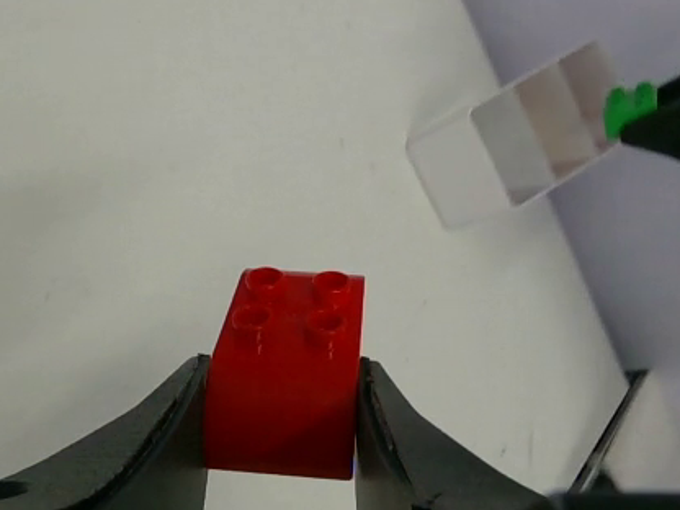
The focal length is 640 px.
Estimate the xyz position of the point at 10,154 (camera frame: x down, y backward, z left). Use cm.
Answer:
(-5.4, -33.9, 17.8)

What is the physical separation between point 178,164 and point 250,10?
15.4cm

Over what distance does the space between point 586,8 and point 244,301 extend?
662mm

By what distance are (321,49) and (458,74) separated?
0.197 meters

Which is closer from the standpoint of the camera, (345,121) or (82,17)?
(82,17)

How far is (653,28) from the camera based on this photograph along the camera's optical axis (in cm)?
65.8

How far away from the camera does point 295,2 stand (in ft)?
1.737

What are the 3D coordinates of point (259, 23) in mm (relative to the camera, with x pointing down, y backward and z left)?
(-175, -494, 62)

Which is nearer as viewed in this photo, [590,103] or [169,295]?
[169,295]

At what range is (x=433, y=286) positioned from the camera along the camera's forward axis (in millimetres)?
562

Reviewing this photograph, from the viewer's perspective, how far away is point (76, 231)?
0.353 metres

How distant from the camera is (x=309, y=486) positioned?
41.7 cm

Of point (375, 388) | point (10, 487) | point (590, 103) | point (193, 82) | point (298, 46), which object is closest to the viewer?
point (10, 487)

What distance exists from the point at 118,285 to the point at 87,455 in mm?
292

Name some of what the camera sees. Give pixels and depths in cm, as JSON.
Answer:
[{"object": "red lego", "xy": [283, 371], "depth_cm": 13.0}]

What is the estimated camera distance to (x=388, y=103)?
583 mm

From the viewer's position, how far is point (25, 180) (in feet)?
1.117

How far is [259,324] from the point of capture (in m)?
0.135
